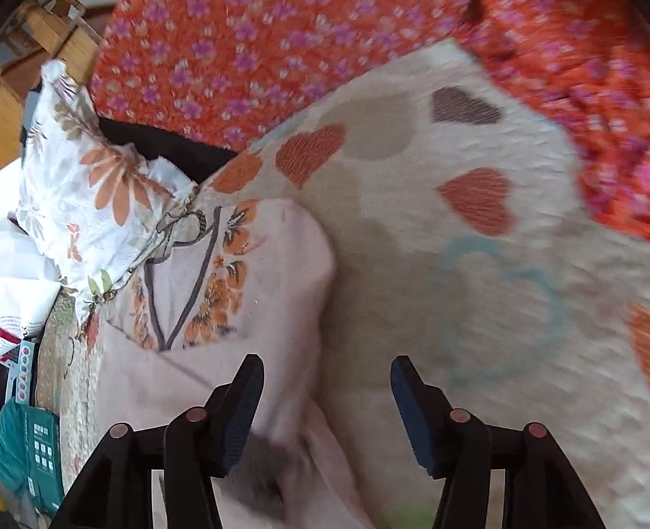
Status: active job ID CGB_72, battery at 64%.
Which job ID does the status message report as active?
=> Job ID CGB_72
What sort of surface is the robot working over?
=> A bed with a patterned cover
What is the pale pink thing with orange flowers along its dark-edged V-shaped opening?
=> It is a garment, such as a top or tunic, with a floral-trimmed neckline.
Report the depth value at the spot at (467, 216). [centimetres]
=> Estimated at 17.7 cm.
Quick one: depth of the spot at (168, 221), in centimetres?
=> Maybe 37.4 cm.
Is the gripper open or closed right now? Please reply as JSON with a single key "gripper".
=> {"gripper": "open"}
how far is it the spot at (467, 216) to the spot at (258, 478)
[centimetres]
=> Estimated: 22.1 cm.
